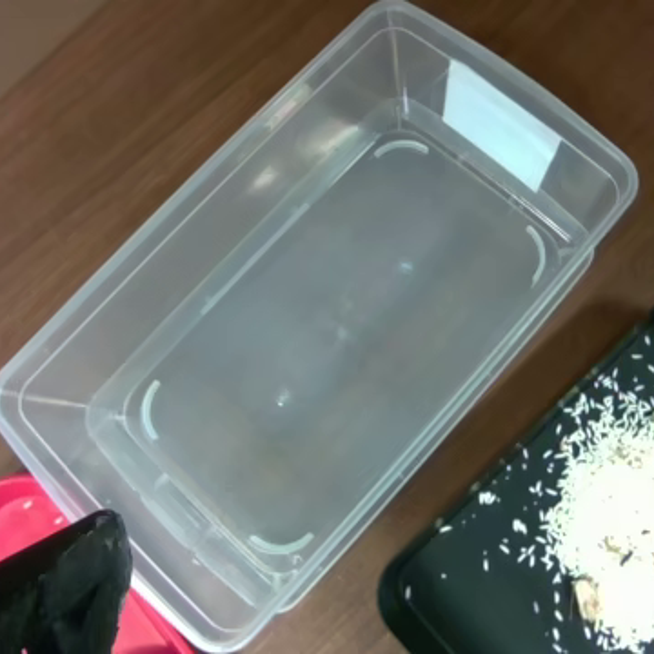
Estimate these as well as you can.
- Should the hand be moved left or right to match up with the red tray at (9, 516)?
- left
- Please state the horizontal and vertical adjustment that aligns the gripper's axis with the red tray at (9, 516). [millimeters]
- 261 mm left, 199 mm down
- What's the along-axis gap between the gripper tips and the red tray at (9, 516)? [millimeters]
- 219 mm
